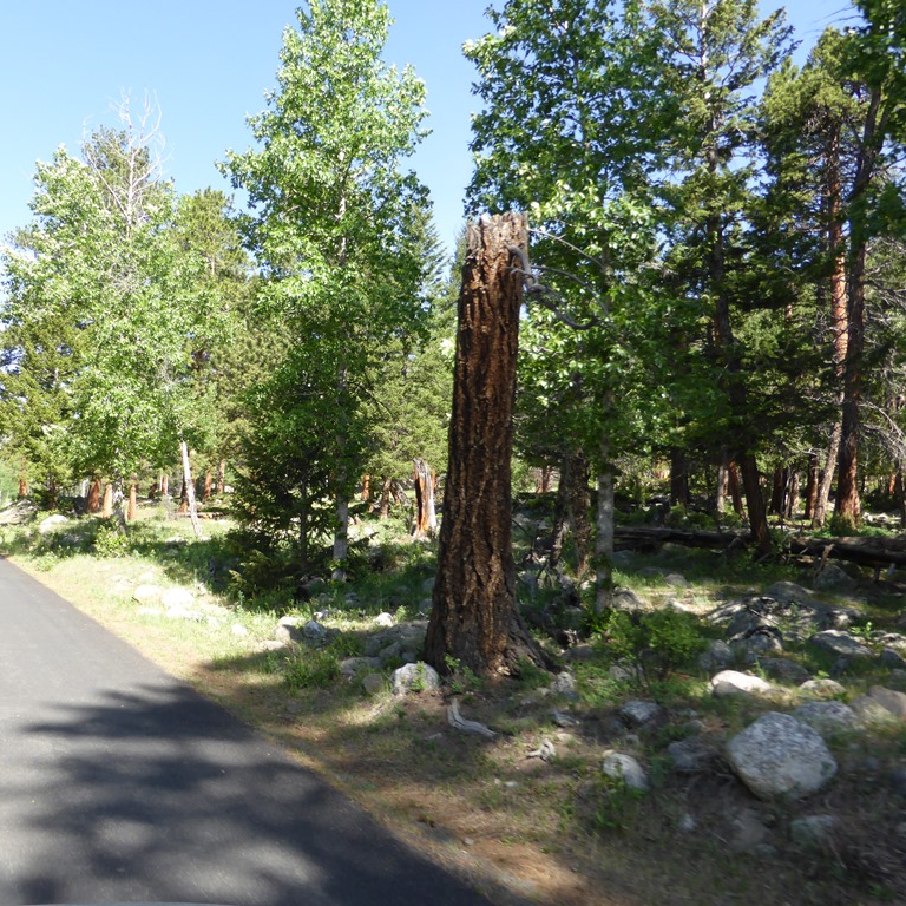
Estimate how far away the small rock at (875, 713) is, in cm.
526.6
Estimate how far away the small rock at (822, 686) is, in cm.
613.3
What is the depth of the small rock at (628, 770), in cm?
521.5
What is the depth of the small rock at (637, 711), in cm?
605.1
